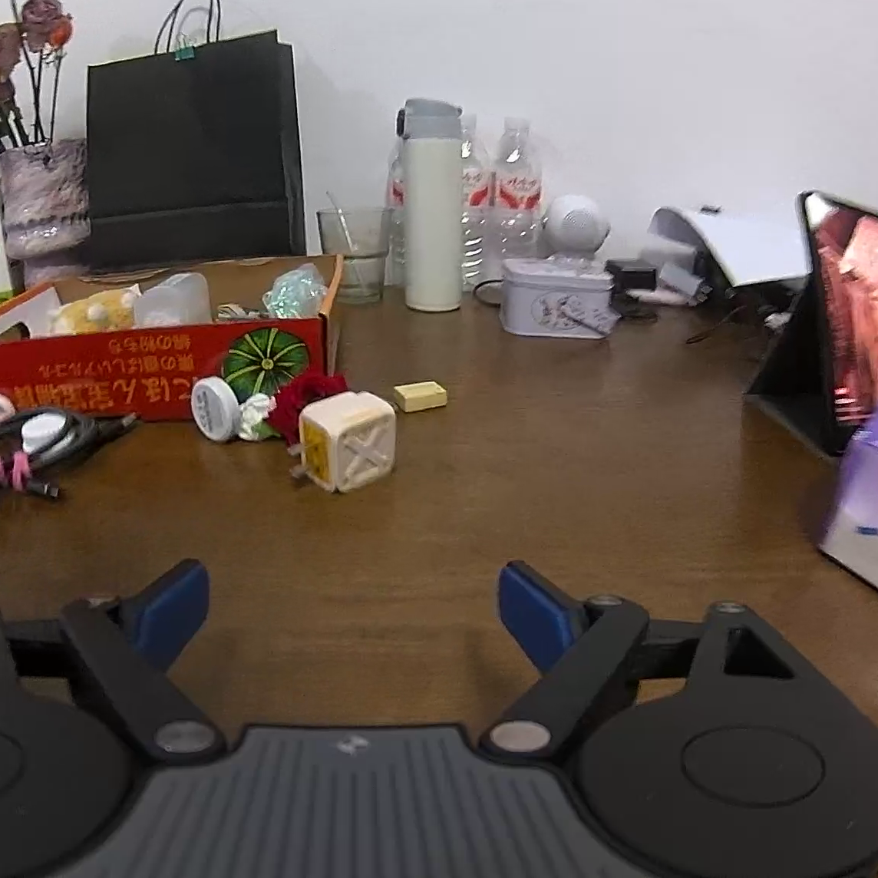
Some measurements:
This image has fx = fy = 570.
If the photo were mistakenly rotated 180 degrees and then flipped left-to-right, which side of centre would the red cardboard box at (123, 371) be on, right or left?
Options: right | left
left
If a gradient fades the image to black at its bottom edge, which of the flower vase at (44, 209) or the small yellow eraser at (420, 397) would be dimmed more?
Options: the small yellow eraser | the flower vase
the small yellow eraser
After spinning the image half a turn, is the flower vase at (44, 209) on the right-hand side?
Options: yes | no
yes
